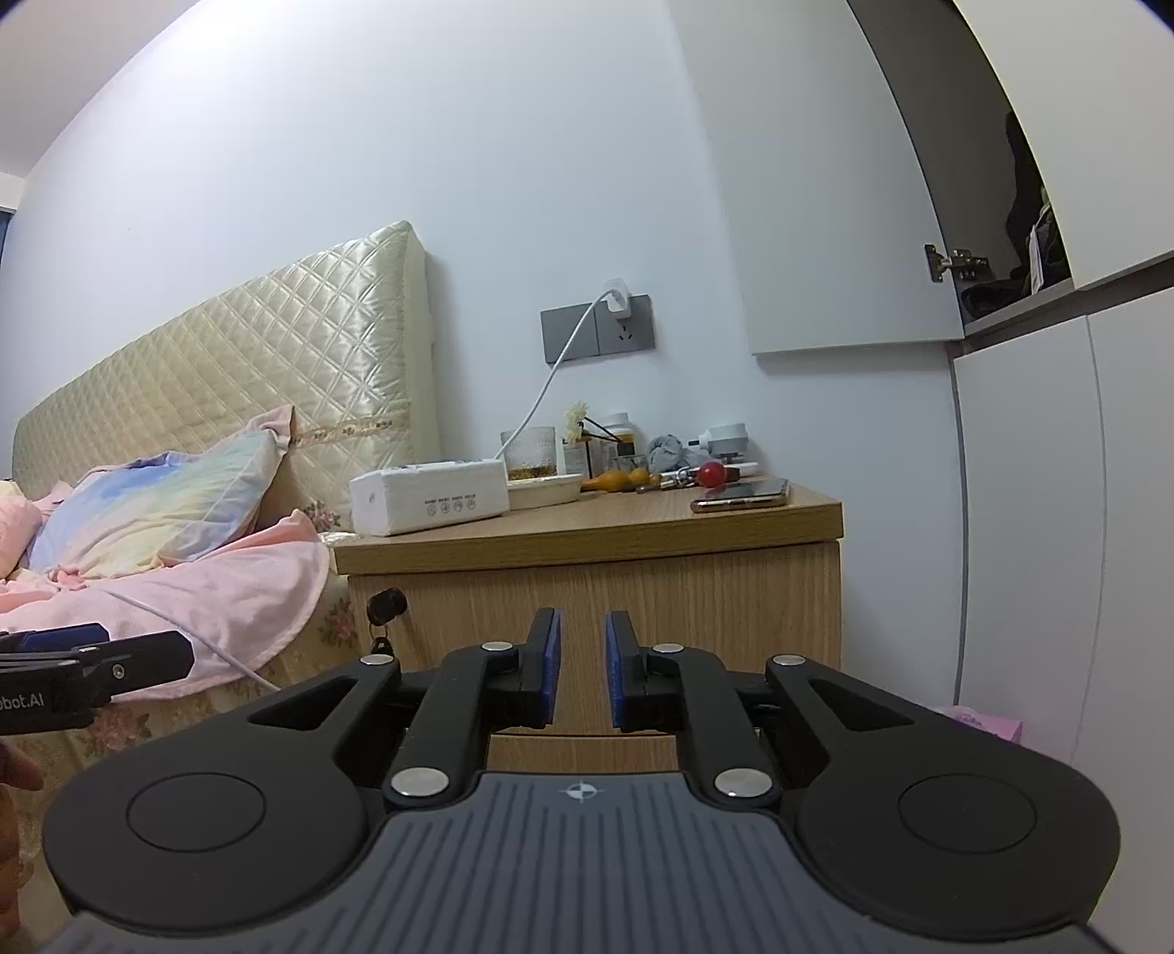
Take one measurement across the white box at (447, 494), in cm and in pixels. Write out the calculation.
Real size ≈ 15.5 cm
Edges: (351, 506), (506, 487)
Size in pixels = √((506 − 351)² + (506 − 487)²) = 156 px
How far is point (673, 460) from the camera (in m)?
0.735
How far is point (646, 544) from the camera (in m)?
0.374
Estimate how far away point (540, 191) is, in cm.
81.9
